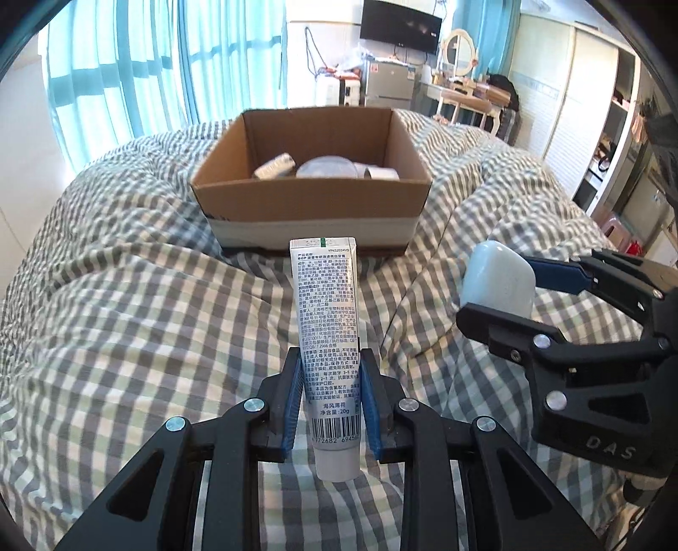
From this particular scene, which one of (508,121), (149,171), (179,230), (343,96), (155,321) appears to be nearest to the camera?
(155,321)

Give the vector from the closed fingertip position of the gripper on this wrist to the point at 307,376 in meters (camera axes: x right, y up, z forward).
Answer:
(-0.009, -0.001, -0.026)

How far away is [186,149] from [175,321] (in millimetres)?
479

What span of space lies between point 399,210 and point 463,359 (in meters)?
0.145

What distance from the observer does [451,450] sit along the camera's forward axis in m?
0.061

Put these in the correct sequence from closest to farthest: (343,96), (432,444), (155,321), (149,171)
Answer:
(432,444) → (155,321) → (149,171) → (343,96)

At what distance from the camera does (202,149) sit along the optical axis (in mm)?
428

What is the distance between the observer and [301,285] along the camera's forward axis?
11.7 centimetres

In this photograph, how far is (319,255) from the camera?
12.1 cm

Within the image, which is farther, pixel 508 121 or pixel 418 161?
pixel 508 121

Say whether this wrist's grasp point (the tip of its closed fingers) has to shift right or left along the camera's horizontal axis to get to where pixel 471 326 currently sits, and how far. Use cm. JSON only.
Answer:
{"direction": "right", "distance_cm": 6.8}

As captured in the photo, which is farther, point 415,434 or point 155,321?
point 155,321

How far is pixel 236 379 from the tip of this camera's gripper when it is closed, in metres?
0.064

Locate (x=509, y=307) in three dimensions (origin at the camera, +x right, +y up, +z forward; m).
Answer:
(0.092, -0.008, 0.110)

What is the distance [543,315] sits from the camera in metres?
0.152

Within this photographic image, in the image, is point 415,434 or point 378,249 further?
point 378,249

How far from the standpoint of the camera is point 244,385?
15.0cm

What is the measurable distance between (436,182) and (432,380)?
0.947 feet

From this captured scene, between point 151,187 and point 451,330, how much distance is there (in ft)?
1.316

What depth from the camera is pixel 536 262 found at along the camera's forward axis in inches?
4.68

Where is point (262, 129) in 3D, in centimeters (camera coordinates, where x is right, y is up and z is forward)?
(-9.7, 23.1, 31.5)

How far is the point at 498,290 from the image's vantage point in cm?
11.0

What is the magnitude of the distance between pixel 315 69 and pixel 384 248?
2.210 metres

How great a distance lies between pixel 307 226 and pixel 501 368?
0.682 feet

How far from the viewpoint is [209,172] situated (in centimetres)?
22.5

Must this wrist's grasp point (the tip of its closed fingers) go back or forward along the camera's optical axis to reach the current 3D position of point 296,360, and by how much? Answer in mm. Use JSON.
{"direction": "back", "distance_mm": 26}

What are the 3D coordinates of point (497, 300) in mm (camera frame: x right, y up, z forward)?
(83, -5, 110)
